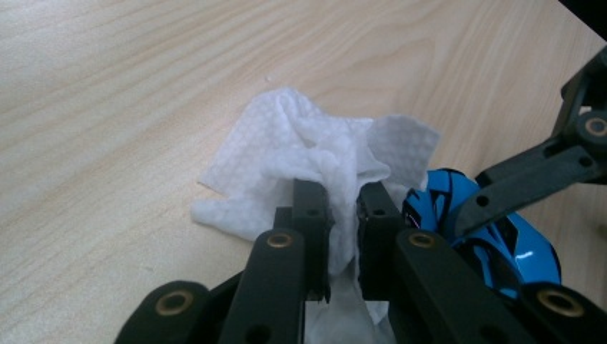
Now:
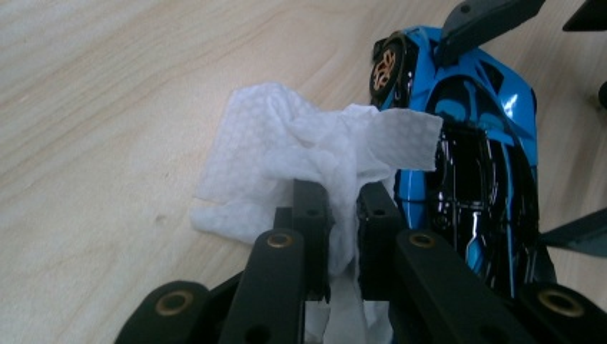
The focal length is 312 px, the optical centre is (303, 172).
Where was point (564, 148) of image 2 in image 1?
[584, 289]
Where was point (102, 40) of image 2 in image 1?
[30, 206]
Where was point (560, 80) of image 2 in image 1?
[566, 204]
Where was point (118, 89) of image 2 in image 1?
[39, 274]
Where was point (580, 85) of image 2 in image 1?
[586, 207]
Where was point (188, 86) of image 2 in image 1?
[137, 260]
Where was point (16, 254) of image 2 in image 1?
out of view
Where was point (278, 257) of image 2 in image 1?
on the gripper
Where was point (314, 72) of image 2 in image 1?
hidden
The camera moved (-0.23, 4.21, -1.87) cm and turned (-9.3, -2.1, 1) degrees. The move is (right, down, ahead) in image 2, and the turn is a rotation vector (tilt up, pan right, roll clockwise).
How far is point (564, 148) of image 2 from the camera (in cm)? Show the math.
Match in image 1: (584, 289)
Lens distortion: small
Without the rotation = (584, 289) rotated by (9.3, 2.1, -1) degrees = (593, 232)
Shift in y = 232 − 148 = 84 px
Pixels from centre = 232 − 172 = 60 px
Depth = (focal length × move down − pixels from centre × move ahead) ÷ shift = (312 × 4.21 − 60 × (-1.87)) ÷ 84 = (1313.52 − (-112.2)) ÷ 84 = 1425.72 ÷ 84 = 17.0 cm
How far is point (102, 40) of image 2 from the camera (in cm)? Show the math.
Match in image 1: (30, 206)
Lens distortion: small
Without the rotation = (30, 206) rotated by (9.3, 2.1, -1) degrees = (51, 159)
Shift in y = 159 − 40 = 119 px
Pixels from centre = 159 − 172 = -13 px
Depth = (focal length × move down − pixels from centre × move ahead) ÷ shift = (312 × 4.21 − (-13) × (-1.87)) ÷ 119 = (1313.52 − 24.31) ÷ 119 = 1289.21 ÷ 119 = 10.8 cm
